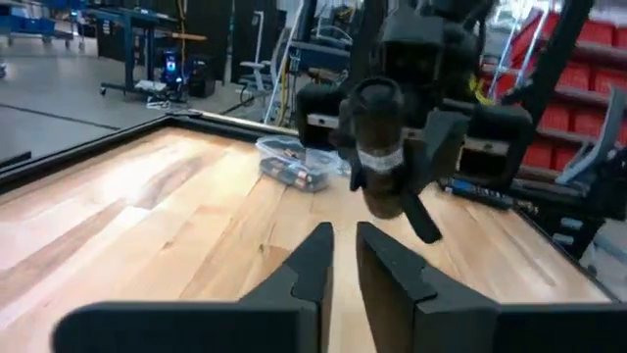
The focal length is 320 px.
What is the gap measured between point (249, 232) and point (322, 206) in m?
0.13

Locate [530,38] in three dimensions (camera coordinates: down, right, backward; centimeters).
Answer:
(-115.3, 175.6, -257.7)

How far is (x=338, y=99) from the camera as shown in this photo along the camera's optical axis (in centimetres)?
28.1

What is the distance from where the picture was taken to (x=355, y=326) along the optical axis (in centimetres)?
27.4

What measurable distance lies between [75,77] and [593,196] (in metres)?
4.87

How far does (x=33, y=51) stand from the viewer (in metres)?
4.46

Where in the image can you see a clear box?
(293, 168)

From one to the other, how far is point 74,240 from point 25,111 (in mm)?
3265

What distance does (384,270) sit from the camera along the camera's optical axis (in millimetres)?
73

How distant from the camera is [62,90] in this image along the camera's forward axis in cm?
328.4

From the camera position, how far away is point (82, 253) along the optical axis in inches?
11.67

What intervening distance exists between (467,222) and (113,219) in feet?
1.62

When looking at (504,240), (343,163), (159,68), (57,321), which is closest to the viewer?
(57,321)

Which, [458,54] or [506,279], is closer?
[458,54]

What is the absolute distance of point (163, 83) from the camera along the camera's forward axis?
3.60 metres

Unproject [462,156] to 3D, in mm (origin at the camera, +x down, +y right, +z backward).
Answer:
(-20, 125, -269)

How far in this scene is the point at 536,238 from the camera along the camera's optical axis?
0.49 meters

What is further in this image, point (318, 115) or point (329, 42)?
point (329, 42)
